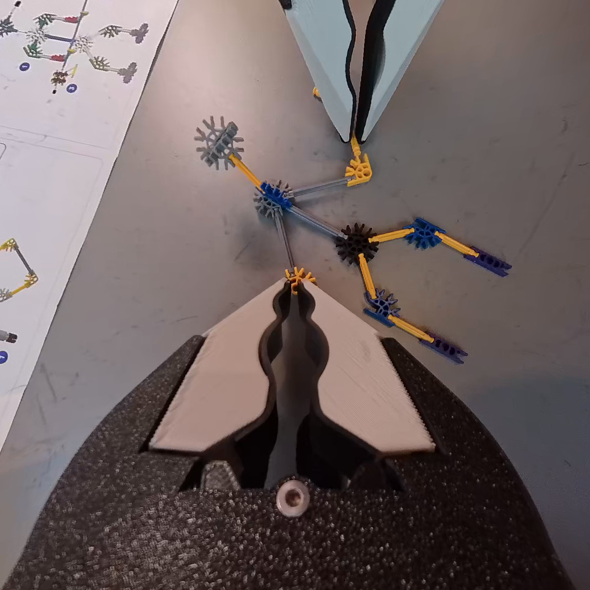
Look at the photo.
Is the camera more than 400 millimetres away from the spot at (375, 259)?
no

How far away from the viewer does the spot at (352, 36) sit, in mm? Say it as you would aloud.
one hundred twenty-five millimetres

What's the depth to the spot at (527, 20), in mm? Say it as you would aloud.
one hundred ninety-three millimetres

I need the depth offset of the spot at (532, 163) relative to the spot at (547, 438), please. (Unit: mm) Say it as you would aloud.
thirty-five millimetres

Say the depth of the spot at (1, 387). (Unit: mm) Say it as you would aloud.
one hundred fifty-four millimetres

